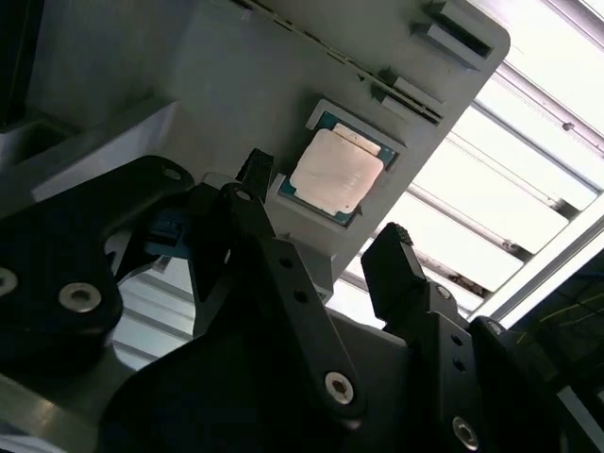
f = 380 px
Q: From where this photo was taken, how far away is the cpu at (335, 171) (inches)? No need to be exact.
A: Somewhere near 8 inches.
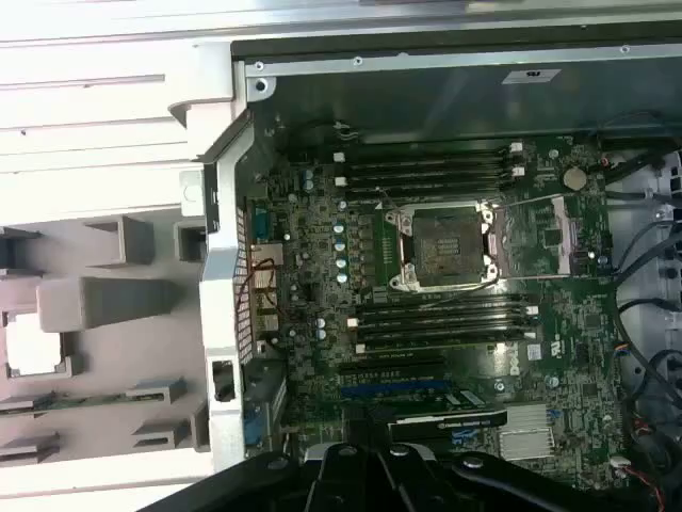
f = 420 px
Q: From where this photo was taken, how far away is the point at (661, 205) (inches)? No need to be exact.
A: Somewhere near 15 inches.
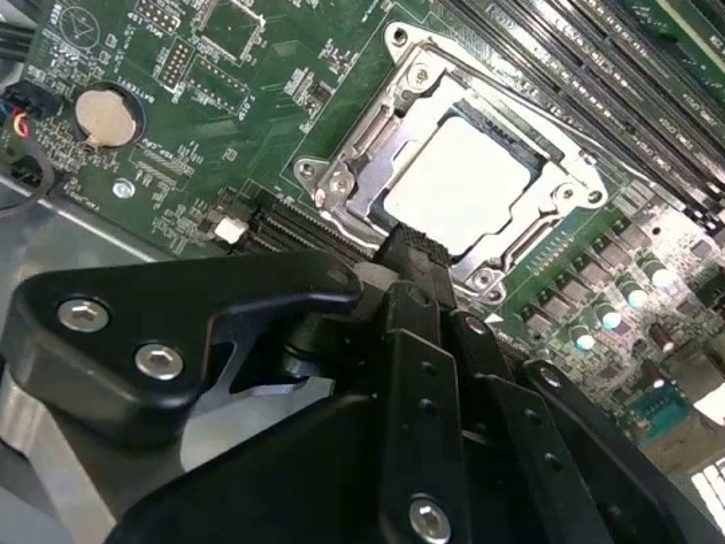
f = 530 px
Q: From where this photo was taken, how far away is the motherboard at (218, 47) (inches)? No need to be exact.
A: Somewhere near 7 inches.
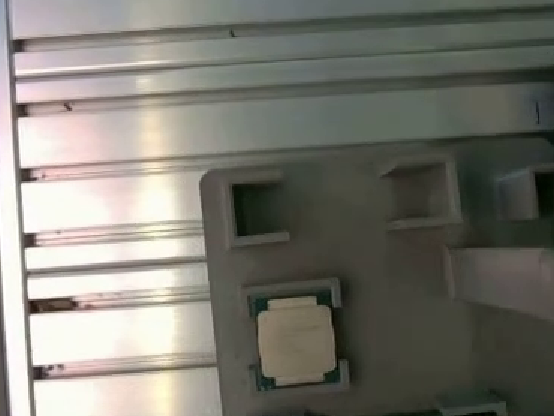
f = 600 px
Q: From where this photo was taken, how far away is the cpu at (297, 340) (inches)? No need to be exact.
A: Somewhere near 13 inches.
